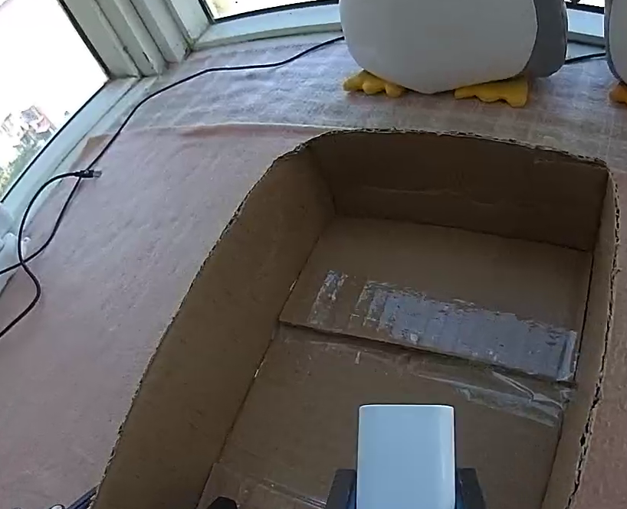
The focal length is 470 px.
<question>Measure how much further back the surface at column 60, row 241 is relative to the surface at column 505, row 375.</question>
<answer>Close to 0.240 metres.</answer>
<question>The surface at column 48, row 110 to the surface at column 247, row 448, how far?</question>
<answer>My estimate is 0.551 metres.</answer>
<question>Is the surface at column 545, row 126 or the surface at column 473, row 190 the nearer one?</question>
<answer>The surface at column 473, row 190 is nearer the lens.</answer>
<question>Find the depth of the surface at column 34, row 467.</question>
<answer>Roughly 0.274 metres.</answer>
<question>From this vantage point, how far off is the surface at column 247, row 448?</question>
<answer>Roughly 0.218 metres from the viewpoint.</answer>
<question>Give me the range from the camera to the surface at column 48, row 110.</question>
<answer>Close to 0.547 metres.</answer>
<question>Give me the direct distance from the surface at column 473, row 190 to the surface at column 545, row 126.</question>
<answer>That's roughly 0.116 metres.</answer>
